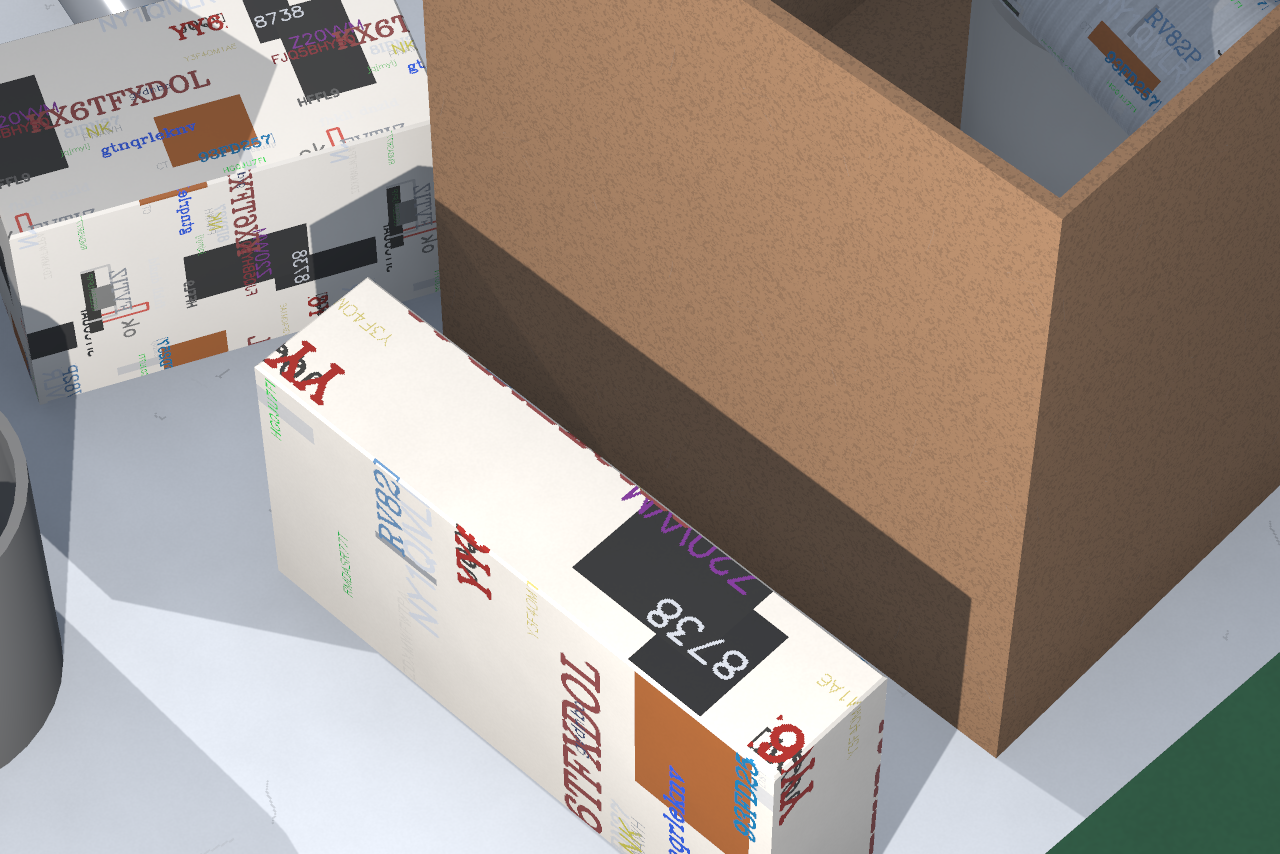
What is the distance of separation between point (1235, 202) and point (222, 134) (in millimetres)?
283

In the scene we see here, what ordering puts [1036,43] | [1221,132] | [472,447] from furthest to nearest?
[1036,43], [472,447], [1221,132]

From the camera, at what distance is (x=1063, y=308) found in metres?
0.97

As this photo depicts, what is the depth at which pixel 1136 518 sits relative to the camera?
109.5 centimetres

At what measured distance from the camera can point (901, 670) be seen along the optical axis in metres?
1.13

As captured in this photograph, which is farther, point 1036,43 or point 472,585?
point 1036,43

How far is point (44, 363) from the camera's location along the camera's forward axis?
1.17 metres

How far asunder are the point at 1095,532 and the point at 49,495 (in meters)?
0.29

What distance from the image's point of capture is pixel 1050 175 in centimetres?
119.2

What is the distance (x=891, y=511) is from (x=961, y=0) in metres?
0.24

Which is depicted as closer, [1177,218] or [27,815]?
[1177,218]

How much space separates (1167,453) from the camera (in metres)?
1.08

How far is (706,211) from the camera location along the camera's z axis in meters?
1.05

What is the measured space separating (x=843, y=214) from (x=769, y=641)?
10.5 cm

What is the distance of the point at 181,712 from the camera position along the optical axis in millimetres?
1128

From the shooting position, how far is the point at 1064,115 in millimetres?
1170

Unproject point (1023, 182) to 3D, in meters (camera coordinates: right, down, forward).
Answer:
(0.084, -0.053, 0.949)

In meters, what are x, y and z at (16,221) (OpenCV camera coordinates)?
(-0.163, -0.054, 1.131)

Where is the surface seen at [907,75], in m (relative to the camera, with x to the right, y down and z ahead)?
(0.077, -0.102, 1.254)

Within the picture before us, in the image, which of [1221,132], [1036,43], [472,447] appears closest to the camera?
[1221,132]

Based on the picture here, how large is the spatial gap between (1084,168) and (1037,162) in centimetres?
1.4

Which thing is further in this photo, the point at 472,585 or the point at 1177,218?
the point at 472,585

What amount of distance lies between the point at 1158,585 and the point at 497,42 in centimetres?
22.9
